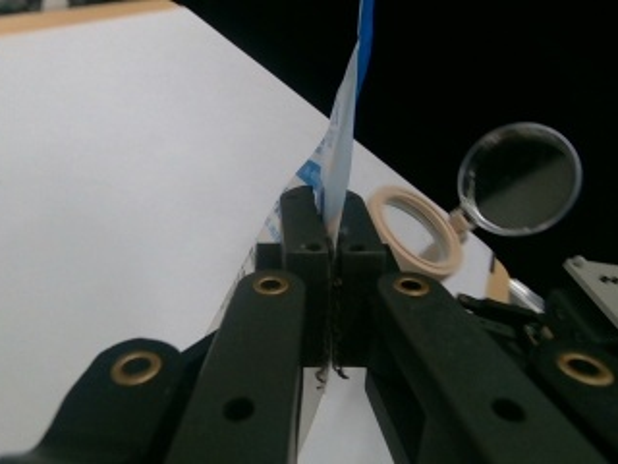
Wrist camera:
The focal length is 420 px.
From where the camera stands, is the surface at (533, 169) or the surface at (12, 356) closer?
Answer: surface at (12, 356)
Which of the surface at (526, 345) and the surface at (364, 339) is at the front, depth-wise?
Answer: surface at (364, 339)
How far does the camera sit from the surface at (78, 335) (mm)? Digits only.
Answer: 233
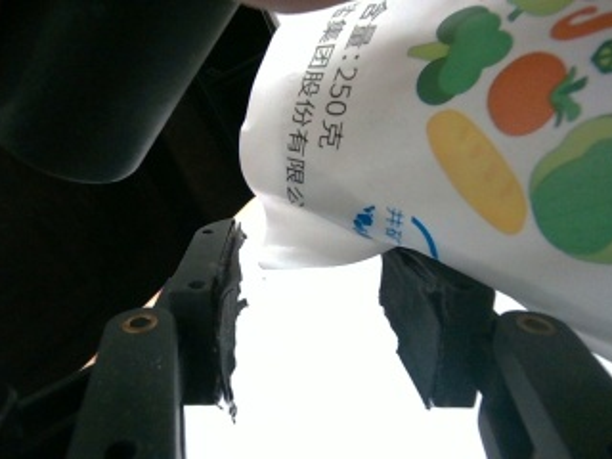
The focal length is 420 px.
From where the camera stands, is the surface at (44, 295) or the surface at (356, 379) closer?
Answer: surface at (356, 379)
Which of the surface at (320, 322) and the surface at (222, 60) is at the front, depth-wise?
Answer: surface at (320, 322)
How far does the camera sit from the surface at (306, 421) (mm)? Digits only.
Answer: 238
